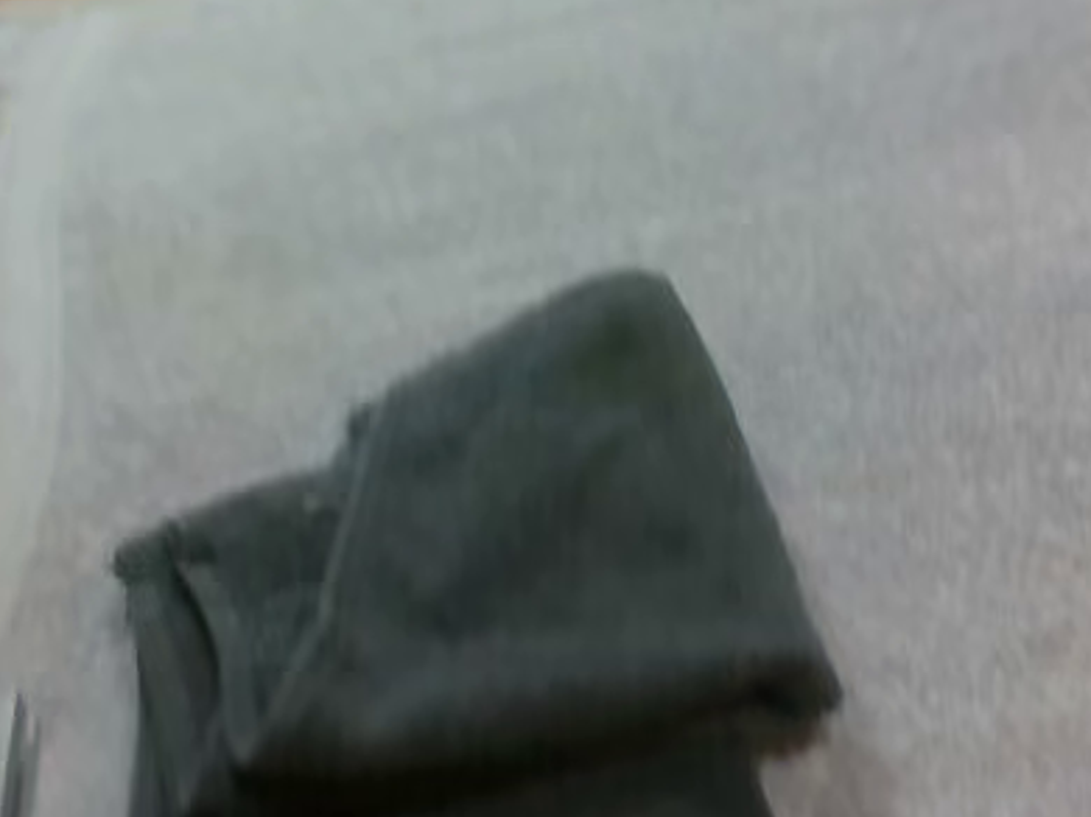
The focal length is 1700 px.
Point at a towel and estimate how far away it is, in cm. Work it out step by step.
Pixel: (465, 672)
Edges: (141, 779), (777, 530)
Size in the image = sqrt((777 - 141)^2 + (779 - 530)^2) = 683 px
Actual size: about 16.5 cm
Depth = focal length * actual size / size in the image = 1700 * 16.5 / 683 = 41.1 cm
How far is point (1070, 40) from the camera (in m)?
0.542
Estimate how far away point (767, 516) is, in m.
0.417
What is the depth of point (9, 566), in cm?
47.6
